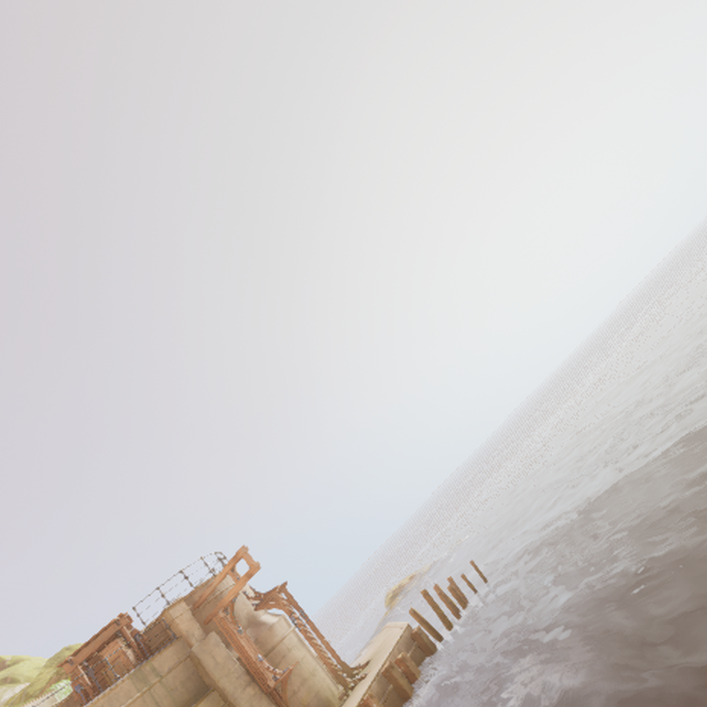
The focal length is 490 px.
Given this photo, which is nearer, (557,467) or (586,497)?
(586,497)

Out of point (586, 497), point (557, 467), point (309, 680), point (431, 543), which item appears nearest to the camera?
point (309, 680)

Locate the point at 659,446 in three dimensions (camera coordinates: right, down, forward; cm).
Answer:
(1370, 414, 2052)

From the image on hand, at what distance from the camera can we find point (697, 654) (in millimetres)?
8723

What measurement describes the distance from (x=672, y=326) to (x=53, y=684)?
54889mm

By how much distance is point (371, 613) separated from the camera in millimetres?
67531

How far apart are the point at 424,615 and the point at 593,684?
2625cm

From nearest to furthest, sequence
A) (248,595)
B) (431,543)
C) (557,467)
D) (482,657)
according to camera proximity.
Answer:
1. (482,657)
2. (248,595)
3. (557,467)
4. (431,543)

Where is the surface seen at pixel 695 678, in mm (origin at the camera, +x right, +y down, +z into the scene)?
(6212, 5880, 8368)

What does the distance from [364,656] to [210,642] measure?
9.12m

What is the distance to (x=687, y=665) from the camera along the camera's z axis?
8.73 metres

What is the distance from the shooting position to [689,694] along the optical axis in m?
8.28

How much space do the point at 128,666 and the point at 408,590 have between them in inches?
1237

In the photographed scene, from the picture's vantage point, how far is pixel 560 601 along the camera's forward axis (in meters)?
16.4

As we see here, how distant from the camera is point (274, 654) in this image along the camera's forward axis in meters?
19.6

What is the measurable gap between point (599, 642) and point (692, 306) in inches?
1850

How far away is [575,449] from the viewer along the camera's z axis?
37.5 meters

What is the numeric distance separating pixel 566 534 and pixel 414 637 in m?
8.15

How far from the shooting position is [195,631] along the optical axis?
62.2ft

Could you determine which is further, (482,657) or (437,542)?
(437,542)

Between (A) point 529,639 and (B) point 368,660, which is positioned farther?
(B) point 368,660

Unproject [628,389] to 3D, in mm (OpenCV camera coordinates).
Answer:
(23315, 3085, 38860)

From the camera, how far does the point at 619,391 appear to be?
42.3 metres
